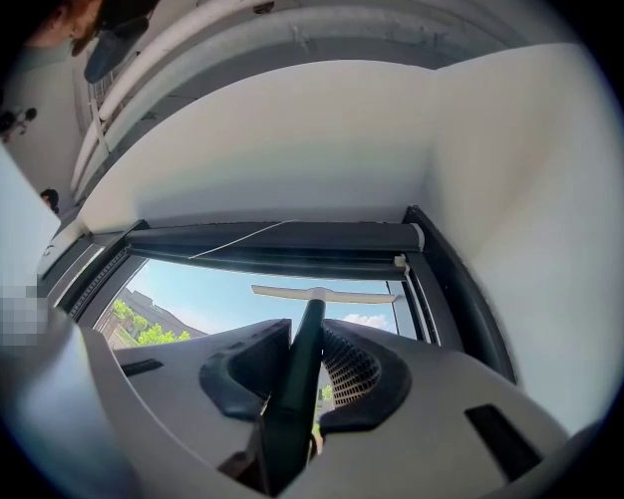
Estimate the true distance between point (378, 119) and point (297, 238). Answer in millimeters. approx. 241 millimeters
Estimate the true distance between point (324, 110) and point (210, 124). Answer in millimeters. approx. 220 millimeters
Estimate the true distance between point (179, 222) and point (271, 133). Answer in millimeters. approx. 409 millimeters
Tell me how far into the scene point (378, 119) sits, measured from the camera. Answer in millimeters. approx. 187 millimeters
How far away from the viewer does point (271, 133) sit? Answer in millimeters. approx. 222 millimeters
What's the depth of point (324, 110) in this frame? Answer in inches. approx. 7.5 inches
